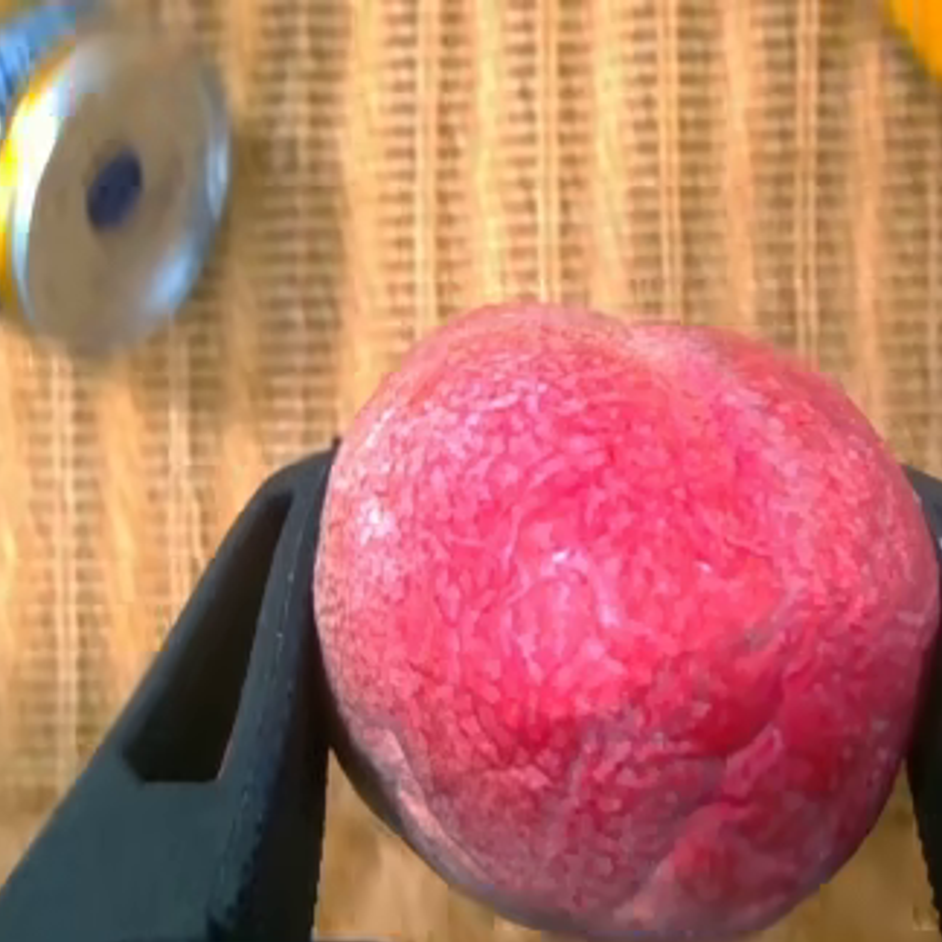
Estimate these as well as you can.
gripper aperture needed for the pink-red peach? No need to be exact.
Answer:
0.06m
